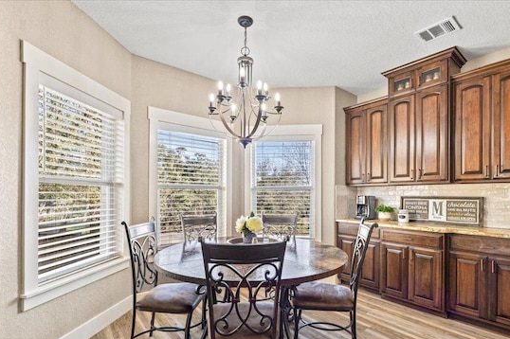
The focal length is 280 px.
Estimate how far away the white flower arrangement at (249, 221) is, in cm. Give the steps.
Opposite edges: (235, 223), (263, 223)
Real size ≈ 23.8 cm
Apparent size = 263 − 235 = 28 px
Depth = focal length × real size ÷ apparent size = 280 × 23.8 ÷ 28 = 238.0 cm
